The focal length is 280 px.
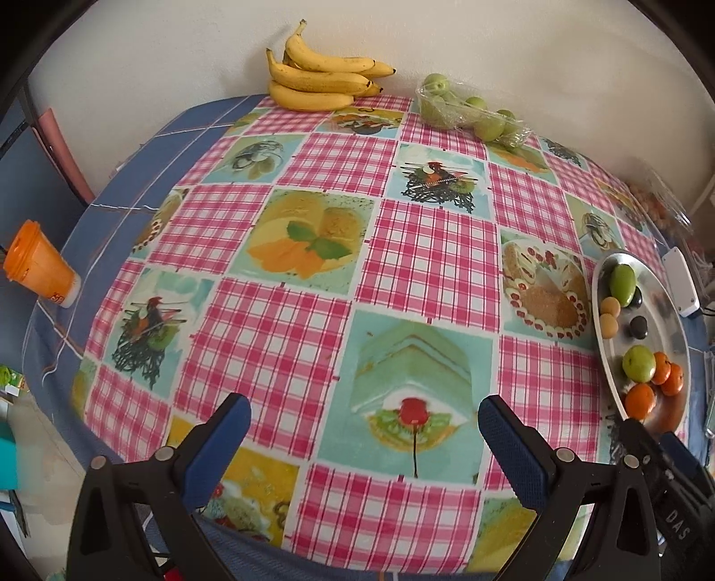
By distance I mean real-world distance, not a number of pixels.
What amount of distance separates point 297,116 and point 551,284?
433 mm

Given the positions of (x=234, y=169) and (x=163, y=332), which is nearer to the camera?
(x=163, y=332)

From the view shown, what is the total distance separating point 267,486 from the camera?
0.153 metres

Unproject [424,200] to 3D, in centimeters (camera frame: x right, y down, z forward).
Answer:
(6.5, -11.8, 26.3)

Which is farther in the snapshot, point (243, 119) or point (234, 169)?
point (243, 119)

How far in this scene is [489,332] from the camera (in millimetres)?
204

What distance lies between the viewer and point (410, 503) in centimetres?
14.9

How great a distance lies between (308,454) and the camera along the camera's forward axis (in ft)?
0.540

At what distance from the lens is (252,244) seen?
239 millimetres

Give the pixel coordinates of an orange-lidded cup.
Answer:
(38, 265)

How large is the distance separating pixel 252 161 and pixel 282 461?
0.344 m

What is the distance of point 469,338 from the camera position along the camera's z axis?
0.202 meters

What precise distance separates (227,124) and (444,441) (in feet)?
1.834

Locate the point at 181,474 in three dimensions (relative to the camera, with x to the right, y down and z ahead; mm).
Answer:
(-50, 44, 54)

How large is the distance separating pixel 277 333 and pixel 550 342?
23.0cm

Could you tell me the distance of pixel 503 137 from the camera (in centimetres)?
29.8

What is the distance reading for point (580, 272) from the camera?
0.758 ft

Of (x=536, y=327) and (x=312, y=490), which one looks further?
(x=536, y=327)
